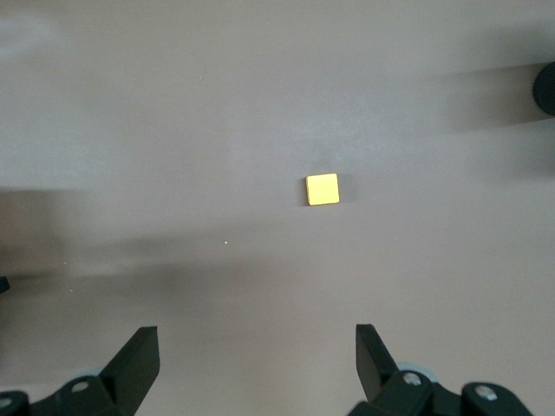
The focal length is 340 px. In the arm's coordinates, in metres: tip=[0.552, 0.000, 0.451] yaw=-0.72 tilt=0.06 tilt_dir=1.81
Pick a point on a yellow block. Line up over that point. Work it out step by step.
Yellow block: at (323, 188)
Where the gripper would land: (282, 221)
Error right in the image ≈ 0.071 m
Error up in the image ≈ 0.061 m
Image right, in the arm's axes = (cos(yaw), sin(yaw)) = (cos(-0.72), sin(-0.72)) = (0.752, -0.659)
Image up, in the arm's axes = (-sin(yaw), cos(yaw)) = (0.659, 0.752)
Move = error right × image right + error up × image up = 0.071 × (0.752, -0.659) + 0.061 × (0.659, 0.752) = (0.094, -0.001) m
Target = tip + move = (0.552, 0.000) + (0.094, -0.001) = (0.646, -0.001) m
Length of the move = √(0.094² + (-0.001)²) = 0.094 m
Lined up to begin with (within 0.02 m)? 0.094 ≥ 0.02, so no
